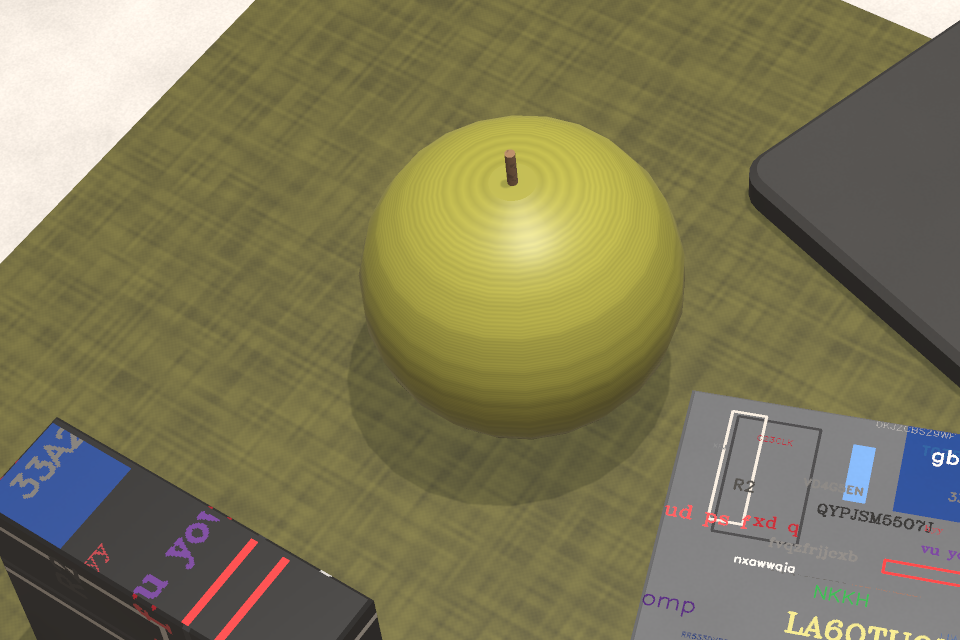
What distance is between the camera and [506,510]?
61.4 centimetres

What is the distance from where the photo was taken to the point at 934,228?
640 millimetres

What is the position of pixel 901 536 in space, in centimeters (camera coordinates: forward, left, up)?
(51.9, -8.7, -4.5)

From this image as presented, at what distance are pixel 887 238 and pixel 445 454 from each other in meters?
0.125

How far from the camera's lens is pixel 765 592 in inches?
20.24

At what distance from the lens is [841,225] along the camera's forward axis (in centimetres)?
64.3

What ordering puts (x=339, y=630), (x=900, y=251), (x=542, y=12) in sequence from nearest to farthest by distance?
1. (x=339, y=630)
2. (x=900, y=251)
3. (x=542, y=12)

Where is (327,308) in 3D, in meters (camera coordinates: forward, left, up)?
(0.655, 0.040, 0.003)

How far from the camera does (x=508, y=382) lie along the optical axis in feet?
1.904

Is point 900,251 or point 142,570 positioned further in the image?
point 900,251

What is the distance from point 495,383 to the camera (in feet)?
1.906

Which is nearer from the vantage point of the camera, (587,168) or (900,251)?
(587,168)

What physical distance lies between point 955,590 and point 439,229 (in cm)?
14.7

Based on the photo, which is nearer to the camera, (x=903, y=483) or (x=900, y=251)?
(x=903, y=483)

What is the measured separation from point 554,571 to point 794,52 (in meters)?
0.177

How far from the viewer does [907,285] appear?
24.81 inches

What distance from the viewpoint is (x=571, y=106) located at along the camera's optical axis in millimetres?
690

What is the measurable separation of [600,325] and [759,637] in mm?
98

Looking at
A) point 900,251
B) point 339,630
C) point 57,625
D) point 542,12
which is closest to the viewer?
point 339,630

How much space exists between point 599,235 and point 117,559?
134mm

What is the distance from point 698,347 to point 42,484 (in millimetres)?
180

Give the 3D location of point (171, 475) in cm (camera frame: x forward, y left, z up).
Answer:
(62.7, 7.7, -3.9)

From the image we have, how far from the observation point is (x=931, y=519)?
20.52 inches
